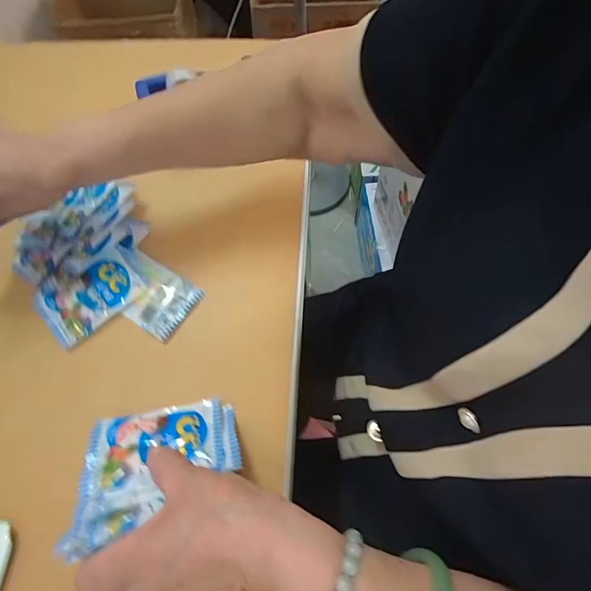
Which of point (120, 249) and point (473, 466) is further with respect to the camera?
point (120, 249)

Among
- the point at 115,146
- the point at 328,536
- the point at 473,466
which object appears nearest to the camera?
the point at 328,536

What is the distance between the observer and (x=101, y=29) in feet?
3.56

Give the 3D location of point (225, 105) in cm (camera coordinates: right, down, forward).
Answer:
(-6.1, -16.5, 32.7)

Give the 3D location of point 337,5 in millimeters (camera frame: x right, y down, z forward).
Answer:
(119, -824, 1068)

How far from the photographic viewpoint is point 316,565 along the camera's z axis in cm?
20.8

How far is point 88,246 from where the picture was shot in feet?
1.30

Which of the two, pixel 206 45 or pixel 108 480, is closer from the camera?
pixel 108 480

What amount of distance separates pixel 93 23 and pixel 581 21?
4.408 feet

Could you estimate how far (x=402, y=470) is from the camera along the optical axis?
30.1cm

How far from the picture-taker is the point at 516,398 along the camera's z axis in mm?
211

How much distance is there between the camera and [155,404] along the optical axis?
34.4 cm

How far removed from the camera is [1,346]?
1.228 ft

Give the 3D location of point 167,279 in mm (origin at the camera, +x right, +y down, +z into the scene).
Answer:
(-134, -17, 395)

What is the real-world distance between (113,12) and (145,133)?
1.24 m

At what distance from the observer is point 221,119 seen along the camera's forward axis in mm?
334

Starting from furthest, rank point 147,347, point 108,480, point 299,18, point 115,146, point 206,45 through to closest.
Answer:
point 299,18
point 206,45
point 147,347
point 115,146
point 108,480

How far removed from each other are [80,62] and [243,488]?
715 mm

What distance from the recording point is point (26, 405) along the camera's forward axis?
1.129 feet

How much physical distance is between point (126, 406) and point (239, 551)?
0.601 ft

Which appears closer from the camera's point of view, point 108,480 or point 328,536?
point 328,536

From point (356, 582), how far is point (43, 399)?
1.007ft

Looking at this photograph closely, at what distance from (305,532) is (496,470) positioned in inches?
4.73
